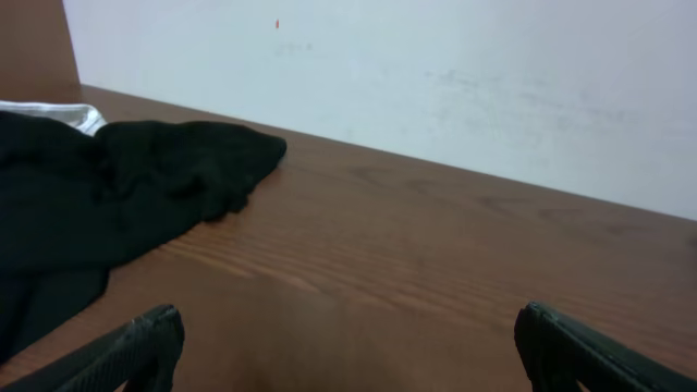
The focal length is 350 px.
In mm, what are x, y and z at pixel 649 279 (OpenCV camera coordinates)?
(374, 104, 439)

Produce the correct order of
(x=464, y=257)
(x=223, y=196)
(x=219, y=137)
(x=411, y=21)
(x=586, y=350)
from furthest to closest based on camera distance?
1. (x=411, y=21)
2. (x=219, y=137)
3. (x=464, y=257)
4. (x=223, y=196)
5. (x=586, y=350)

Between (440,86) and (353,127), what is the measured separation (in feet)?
0.522

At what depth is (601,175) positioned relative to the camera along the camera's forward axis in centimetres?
60.4

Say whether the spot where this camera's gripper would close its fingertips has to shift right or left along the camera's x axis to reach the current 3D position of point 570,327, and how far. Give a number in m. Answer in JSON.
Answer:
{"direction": "right", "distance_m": 0.048}

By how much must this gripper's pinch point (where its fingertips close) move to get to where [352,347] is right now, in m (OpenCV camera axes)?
(0.002, 0.086, 0.184)

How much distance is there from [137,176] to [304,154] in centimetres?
24.8

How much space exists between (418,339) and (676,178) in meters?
0.590

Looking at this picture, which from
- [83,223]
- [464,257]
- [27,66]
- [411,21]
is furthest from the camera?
[27,66]

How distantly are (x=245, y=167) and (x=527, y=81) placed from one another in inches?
17.34

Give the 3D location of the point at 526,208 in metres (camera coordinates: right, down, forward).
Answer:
(0.269, 0.018, 0.541)

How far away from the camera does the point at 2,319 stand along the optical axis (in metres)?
0.222

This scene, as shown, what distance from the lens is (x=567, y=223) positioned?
524 mm

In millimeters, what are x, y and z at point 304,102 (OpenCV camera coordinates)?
(-81, -161, 606)

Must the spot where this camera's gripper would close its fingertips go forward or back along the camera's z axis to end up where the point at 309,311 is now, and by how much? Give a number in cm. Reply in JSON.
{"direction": "forward", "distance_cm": 20.6}

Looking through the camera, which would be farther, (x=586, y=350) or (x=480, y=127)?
(x=480, y=127)

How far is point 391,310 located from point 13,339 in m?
0.273

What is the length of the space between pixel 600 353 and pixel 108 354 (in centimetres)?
9.3

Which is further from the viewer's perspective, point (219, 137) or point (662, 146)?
point (662, 146)

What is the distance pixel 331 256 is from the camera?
36.6 cm

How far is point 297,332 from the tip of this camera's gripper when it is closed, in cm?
20.6

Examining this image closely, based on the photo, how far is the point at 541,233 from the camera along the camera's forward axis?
0.485 m

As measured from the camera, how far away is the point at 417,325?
0.312 metres

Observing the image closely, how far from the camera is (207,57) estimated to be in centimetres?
58.8

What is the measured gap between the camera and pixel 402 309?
0.323 metres

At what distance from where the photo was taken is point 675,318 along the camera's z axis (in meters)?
0.385
